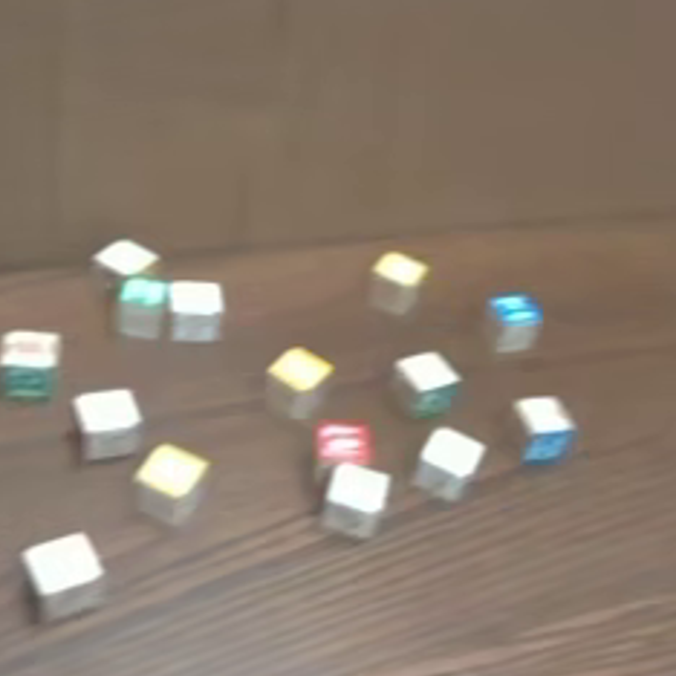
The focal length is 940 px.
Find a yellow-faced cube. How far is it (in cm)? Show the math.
Pixel: (301, 371)
Edges: (284, 415), (308, 350)
Span in the image = √((308 - 284)² + (415 - 350)²) = 69 px
Actual span ≈ 4.6 cm
Distance from the camera = focal length × actual span / span in the image = 940 × 4.6 / 69 = 62.7 cm
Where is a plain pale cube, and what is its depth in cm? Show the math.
Pixel: (359, 486)
Edges: (343, 534), (365, 468)
Span in the image = √((365 - 343)² + (534 - 468)²) = 70 px
Actual span ≈ 4.1 cm
Distance from the camera = focal length × actual span / span in the image = 940 × 4.1 / 70 = 55.1 cm
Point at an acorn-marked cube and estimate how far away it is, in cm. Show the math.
Pixel: (65, 567)
Edges: (55, 542), (77, 611)
Span in the image = √((77 - 55)² + (611 - 542)²) = 72 px
Actual span ≈ 3.8 cm
Distance from the camera = focal length × actual span / span in the image = 940 × 3.8 / 72 = 49.6 cm
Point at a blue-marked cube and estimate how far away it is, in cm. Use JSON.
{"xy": [512, 316], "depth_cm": 69.3}
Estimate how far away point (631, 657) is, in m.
0.546
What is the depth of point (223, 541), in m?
0.552
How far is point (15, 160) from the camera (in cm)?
62.0
